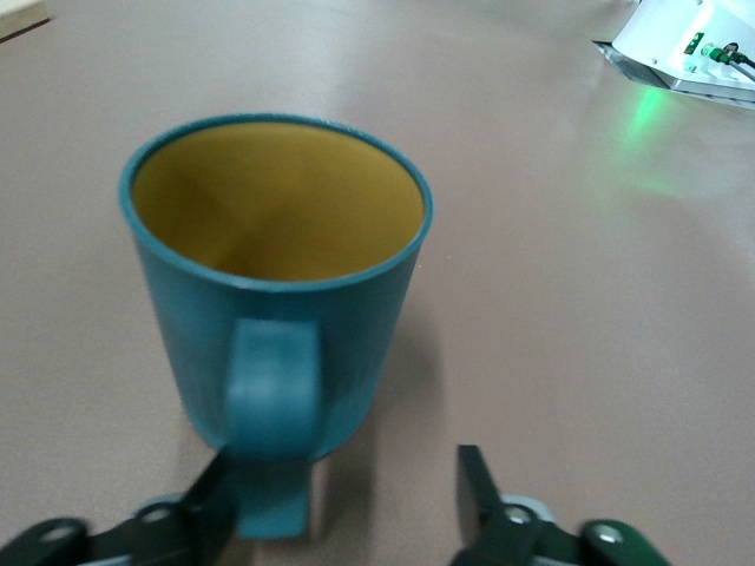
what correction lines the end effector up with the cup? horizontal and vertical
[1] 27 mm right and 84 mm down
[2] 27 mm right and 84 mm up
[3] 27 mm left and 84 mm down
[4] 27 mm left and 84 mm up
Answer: [4]
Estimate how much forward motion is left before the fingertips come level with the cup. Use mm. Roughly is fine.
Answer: 11 mm
